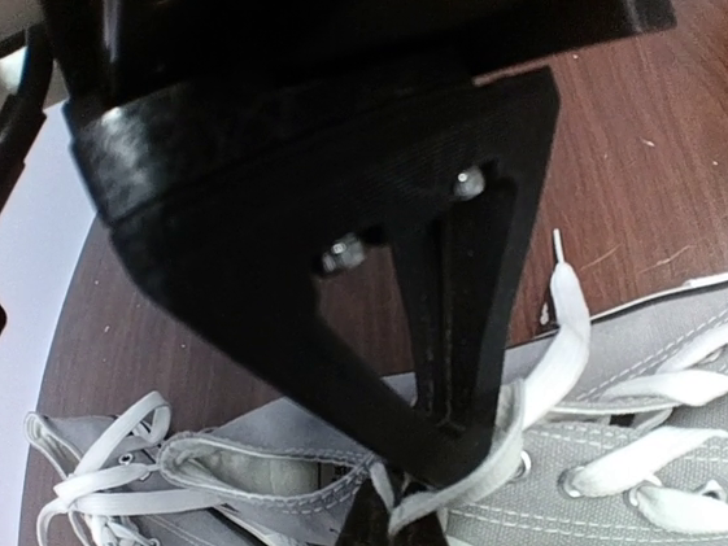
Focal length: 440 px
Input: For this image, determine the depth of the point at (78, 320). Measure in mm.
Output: 399 millimeters.
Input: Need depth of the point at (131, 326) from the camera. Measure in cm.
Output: 32.4 centimeters.
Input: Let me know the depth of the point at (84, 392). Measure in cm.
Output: 32.9 centimeters.
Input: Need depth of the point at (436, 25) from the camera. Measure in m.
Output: 0.039 meters.
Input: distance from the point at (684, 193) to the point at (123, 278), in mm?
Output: 426 millimeters.
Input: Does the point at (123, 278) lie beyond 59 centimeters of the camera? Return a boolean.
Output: False
